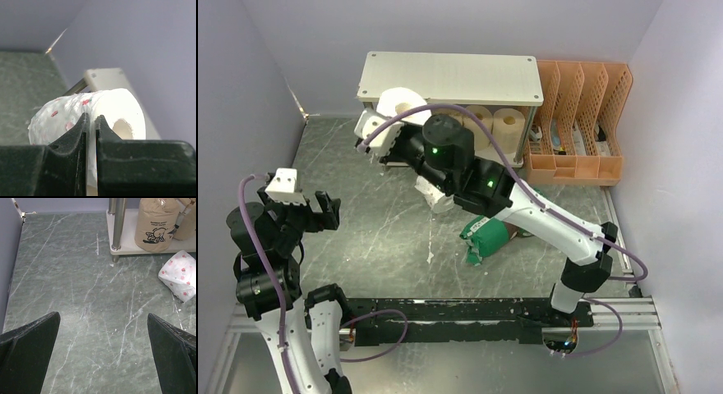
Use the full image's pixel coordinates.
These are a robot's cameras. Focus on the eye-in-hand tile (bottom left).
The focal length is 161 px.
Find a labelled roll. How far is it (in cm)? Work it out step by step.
Location: (156, 222)
Endpoints: (136, 221), (175, 227)
Size in the image = √((175 − 136)² + (227 − 221)²) = 39 px
True size ≈ 10.5 cm
Distance from the camera = focal length × true size ÷ size in the image = 161 × 10.5 ÷ 39 = 43.3 cm
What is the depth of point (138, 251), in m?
0.498
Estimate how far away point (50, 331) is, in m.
0.124
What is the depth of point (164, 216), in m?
0.390
